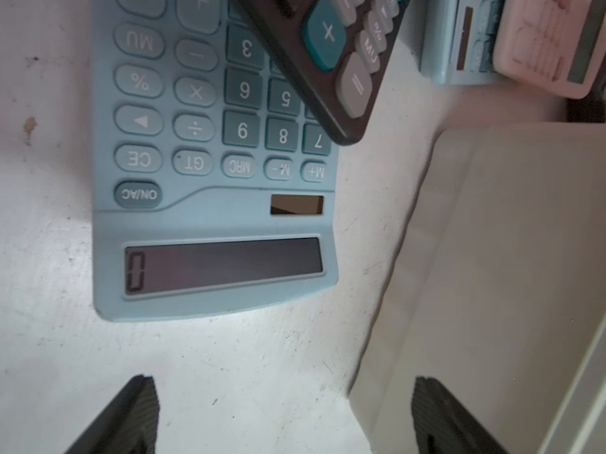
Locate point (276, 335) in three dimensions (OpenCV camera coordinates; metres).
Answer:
(-0.019, 0.071, 0.230)

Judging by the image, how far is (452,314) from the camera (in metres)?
0.208

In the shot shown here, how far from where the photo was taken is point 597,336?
0.460ft

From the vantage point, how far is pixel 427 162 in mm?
252

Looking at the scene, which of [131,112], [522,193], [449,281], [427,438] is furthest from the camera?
[449,281]

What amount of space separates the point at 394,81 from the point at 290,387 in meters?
0.224

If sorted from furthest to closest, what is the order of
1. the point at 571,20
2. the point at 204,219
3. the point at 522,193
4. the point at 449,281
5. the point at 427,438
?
1. the point at 571,20
2. the point at 449,281
3. the point at 522,193
4. the point at 204,219
5. the point at 427,438

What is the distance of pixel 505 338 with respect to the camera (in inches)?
7.03

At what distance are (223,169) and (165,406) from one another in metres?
0.148

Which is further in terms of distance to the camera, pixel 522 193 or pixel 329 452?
pixel 329 452

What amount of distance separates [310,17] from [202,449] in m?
0.255

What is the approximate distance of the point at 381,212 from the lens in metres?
0.244

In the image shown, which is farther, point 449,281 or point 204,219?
point 449,281

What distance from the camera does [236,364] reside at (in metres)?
0.220

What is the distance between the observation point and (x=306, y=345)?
249 millimetres

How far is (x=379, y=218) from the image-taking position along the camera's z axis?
245 mm

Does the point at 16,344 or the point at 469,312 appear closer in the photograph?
the point at 16,344

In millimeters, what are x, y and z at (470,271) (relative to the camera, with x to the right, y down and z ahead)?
(104, 26, 202)

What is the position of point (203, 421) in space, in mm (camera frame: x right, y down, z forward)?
(-67, 123, 222)

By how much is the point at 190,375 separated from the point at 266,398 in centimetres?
6.8

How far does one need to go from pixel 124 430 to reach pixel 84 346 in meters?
0.111

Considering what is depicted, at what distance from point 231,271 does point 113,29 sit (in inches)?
4.06

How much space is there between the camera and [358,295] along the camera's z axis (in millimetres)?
261
